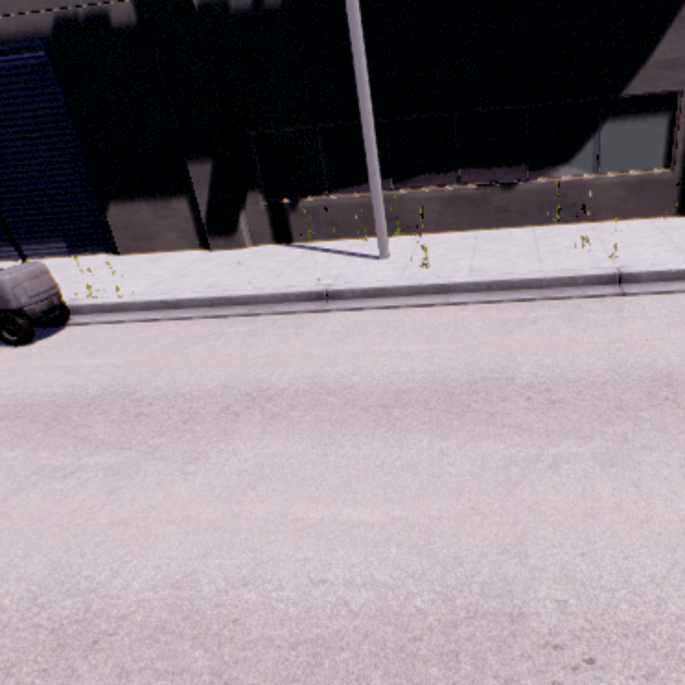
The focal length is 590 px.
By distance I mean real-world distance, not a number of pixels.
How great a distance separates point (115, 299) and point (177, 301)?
1307 mm

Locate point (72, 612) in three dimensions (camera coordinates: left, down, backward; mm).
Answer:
(2005, 2069, -4561)

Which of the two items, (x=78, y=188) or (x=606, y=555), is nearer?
(x=606, y=555)

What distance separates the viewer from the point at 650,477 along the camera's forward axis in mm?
4766

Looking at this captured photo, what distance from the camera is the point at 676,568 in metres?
3.76

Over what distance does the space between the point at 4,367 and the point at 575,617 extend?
9501 mm

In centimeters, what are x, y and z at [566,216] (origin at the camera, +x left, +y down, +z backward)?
(-502, -273, -1300)

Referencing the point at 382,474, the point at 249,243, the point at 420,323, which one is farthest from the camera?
the point at 249,243

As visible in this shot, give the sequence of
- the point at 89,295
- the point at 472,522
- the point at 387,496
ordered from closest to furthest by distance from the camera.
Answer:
the point at 472,522 < the point at 387,496 < the point at 89,295

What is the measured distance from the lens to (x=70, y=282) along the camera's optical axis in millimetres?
13904

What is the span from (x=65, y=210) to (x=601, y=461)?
1486 centimetres

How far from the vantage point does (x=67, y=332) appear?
451 inches

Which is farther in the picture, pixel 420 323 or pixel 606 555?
pixel 420 323

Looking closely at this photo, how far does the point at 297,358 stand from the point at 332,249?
550cm

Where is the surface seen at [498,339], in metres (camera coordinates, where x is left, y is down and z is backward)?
(-2.24, -0.01, -8.22)

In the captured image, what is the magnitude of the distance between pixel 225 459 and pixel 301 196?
9299 millimetres

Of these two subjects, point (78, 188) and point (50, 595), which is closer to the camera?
point (50, 595)

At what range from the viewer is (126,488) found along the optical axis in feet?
20.1

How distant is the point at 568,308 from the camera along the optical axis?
897cm

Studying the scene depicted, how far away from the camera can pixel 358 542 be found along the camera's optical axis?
15.4 ft

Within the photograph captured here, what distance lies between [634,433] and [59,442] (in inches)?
253

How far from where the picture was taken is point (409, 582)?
13.6ft

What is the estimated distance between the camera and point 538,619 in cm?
360
